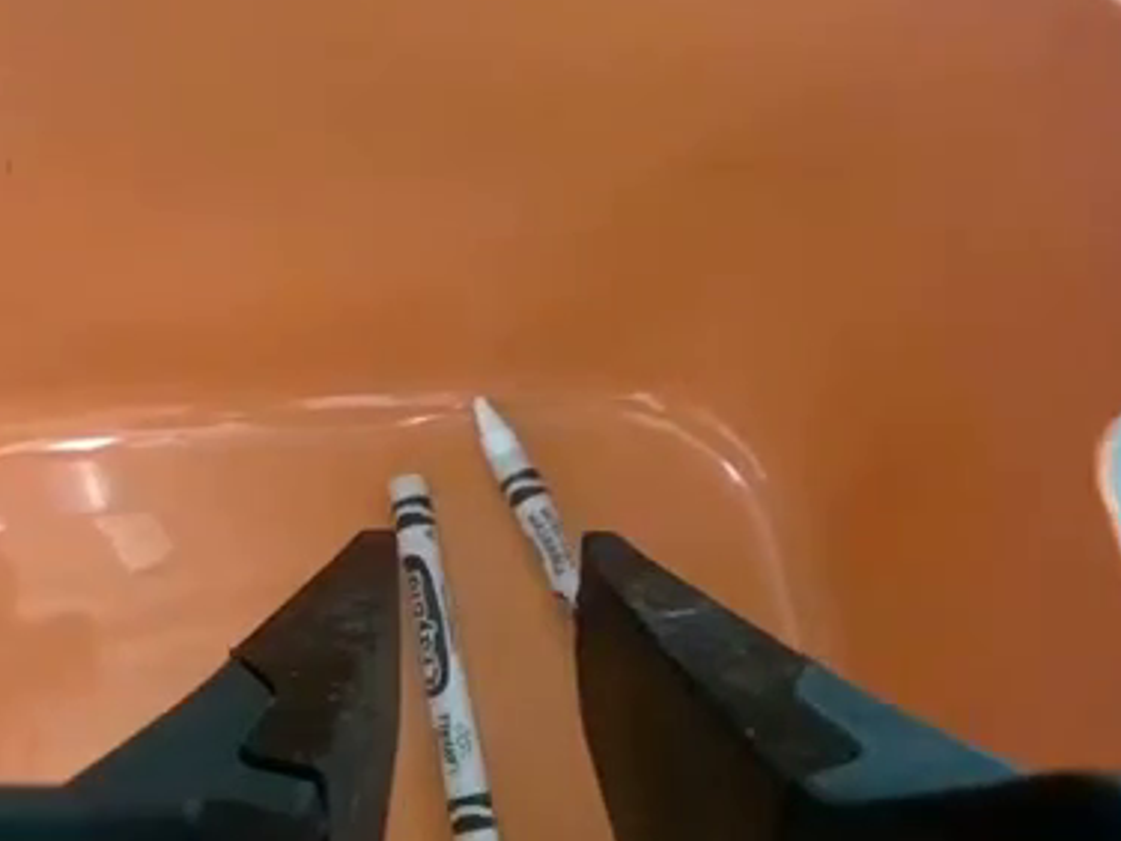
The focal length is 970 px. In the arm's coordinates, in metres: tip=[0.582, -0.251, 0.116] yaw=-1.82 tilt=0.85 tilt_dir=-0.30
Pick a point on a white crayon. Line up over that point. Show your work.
White crayon: at (475, 833)
Going straight down, the gripper lands at: (447, 736)
Gap right in the picture ≈ 0.005 m
Gap up in the picture ≈ -0.017 m
Picture right, in the arm's axes = (cos(yaw), sin(yaw)) = (cos(-1.82), sin(-1.82)) = (-0.247, -0.969)
Picture up, in the arm's axes = (-sin(yaw), cos(yaw)) = (0.969, -0.247)
Move = gap right × picture right + gap up × picture up = 0.005 × (-0.247, -0.969) + (-0.017) × (0.969, -0.247) = (-0.018, -0.001) m
New position = tip + move = (0.582, -0.251) + (-0.018, -0.001) = (0.564, -0.252) m
Length of the move = √((-0.018)² + (-0.001)²) = 0.018 m
Lined up to begin with (within 0.02 m)? 0.018 < 0.02, so yes
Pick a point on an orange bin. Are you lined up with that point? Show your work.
Orange bin: at (34, 231)
Going straight down, the gripper lands at: (447, 736)
Gap right in the picture ≈ -0.075 m
Gap up in the picture ≈ 0.073 m
Picture right, in the arm's axes = (cos(yaw), sin(yaw)) = (cos(-1.82), sin(-1.82)) = (-0.247, -0.969)
Picture up, in the arm's axes = (-sin(yaw), cos(yaw)) = (0.969, -0.247)
Move = gap right × picture right + gap up × picture up = -0.075 × (-0.247, -0.969) + 0.073 × (0.969, -0.247) = (0.089, 0.055) m
New position = tip + move = (0.582, -0.251) + (0.089, 0.055) = (0.671, -0.196) m
Length of the move = √(0.089² + 0.055²) = 0.105 m
Lined up (within 0.02 m)? 0.105 ≥ 0.02, so no
